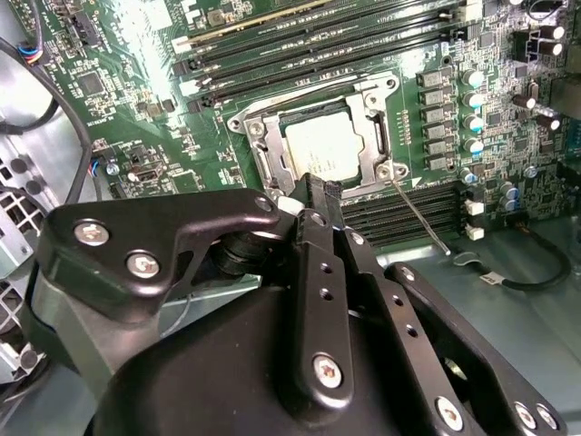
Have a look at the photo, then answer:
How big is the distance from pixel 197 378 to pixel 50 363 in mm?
259

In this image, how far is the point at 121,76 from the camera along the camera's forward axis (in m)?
0.205

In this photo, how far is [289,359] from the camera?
0.065m

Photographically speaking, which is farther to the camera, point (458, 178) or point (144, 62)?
point (458, 178)

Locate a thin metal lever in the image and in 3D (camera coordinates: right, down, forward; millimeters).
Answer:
[419,219], at (87, 2, 238)

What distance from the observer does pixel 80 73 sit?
0.205 m

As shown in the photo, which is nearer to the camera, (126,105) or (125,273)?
(125,273)

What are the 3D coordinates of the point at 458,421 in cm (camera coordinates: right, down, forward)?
(3.1, 3.8, 6.6)

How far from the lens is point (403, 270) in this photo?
0.121m

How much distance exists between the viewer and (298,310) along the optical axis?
76mm

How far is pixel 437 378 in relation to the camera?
74mm

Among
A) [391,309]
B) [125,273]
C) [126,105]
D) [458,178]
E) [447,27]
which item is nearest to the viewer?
[125,273]

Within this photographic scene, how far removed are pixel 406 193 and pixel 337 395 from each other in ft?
0.647

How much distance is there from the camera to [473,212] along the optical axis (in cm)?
22.4

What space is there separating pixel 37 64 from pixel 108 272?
0.631 ft

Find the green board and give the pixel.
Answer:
(137,91)

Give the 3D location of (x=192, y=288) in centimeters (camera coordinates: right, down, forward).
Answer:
(-2.7, 2.0, 10.0)

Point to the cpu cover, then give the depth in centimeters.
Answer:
(374, 136), 21.5 centimeters

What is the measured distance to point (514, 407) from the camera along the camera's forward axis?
3.12 inches

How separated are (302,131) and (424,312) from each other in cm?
13.5
